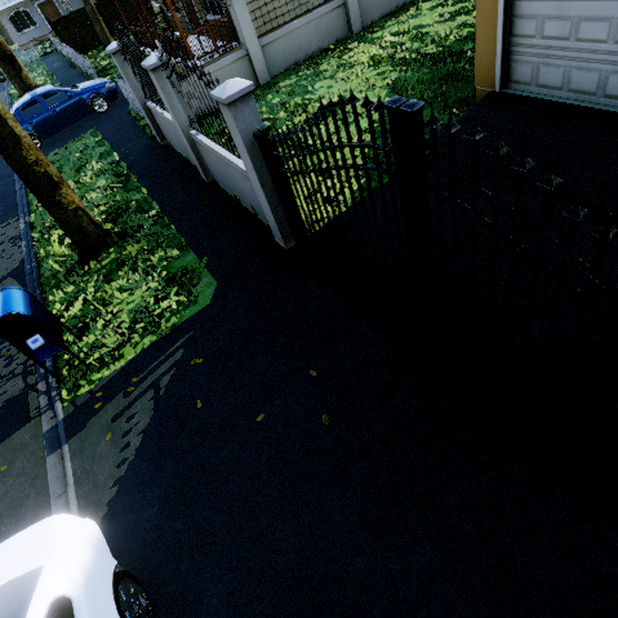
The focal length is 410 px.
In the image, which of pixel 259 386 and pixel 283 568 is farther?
pixel 259 386

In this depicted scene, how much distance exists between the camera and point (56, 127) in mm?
14073

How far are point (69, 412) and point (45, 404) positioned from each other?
548 millimetres

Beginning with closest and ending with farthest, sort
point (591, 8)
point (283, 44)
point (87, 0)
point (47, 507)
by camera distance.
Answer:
point (47, 507) < point (591, 8) < point (283, 44) < point (87, 0)

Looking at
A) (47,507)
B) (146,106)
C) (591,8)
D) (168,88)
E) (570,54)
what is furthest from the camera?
(146,106)

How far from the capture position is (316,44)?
11826 millimetres

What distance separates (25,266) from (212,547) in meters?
7.88

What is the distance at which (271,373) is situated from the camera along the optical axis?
197 inches

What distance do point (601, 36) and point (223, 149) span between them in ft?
18.1

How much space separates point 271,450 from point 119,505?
5.92 feet

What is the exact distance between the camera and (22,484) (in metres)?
5.08

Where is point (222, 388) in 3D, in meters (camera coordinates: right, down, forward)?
(-1.07, 0.97, 5.07)

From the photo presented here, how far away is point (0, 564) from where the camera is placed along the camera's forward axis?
3.35m

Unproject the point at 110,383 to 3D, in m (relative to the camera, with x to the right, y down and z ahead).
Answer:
(-2.79, 1.03, 5.72)

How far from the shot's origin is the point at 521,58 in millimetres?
6323

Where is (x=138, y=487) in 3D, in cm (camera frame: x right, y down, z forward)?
(-189, 195, 459)

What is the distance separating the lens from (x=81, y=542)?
3.48 metres

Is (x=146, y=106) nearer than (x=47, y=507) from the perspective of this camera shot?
No

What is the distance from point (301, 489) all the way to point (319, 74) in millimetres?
10467

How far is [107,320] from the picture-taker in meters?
6.65

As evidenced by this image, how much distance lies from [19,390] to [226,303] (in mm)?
3475

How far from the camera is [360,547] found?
362cm
